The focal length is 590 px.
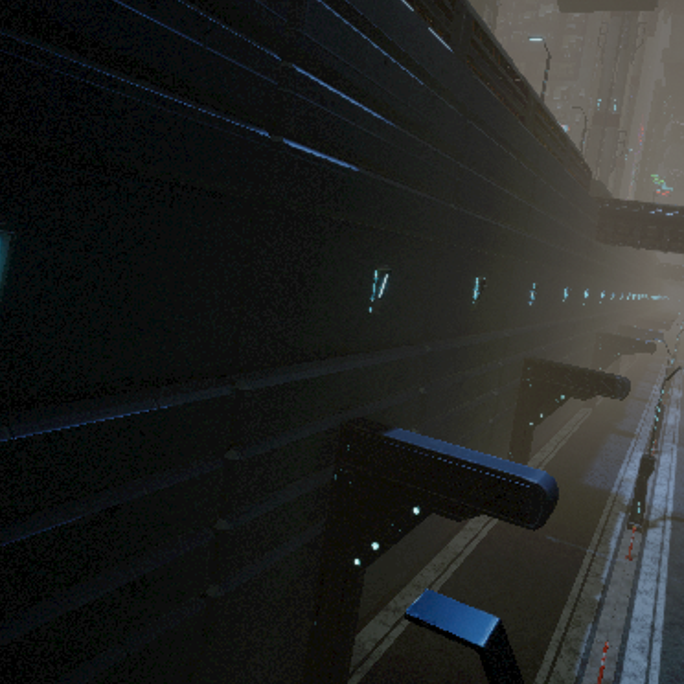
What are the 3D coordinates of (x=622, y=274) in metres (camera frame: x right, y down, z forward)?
(21.39, -5.15, 42.03)

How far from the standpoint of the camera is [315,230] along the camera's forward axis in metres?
8.71

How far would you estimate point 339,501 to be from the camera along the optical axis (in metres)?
10.2

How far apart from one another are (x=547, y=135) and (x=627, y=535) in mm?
13561

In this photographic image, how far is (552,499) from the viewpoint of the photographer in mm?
8375

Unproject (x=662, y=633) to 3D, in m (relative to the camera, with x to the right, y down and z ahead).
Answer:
(7.63, 6.88, 13.54)

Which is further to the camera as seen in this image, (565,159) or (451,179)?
(565,159)

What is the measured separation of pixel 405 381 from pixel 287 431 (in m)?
3.56

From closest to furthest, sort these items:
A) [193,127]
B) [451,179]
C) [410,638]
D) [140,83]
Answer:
1. [140,83]
2. [193,127]
3. [451,179]
4. [410,638]

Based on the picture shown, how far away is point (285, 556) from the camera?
9.56m

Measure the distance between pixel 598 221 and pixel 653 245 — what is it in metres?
2.95

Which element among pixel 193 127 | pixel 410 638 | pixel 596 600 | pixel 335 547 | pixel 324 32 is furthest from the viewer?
pixel 596 600

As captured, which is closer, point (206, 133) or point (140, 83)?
point (140, 83)

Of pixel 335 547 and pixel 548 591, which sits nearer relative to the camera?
pixel 335 547

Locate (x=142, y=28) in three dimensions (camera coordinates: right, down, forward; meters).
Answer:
(-1.79, -2.88, 5.48)

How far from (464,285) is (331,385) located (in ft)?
20.0

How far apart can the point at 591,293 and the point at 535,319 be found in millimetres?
12574

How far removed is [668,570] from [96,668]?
1573 centimetres

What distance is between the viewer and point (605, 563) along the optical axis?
54.5ft

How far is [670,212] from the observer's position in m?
26.0

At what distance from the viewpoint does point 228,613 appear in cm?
863

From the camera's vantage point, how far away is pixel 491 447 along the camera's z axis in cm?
1964

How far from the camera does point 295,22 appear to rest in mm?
7150
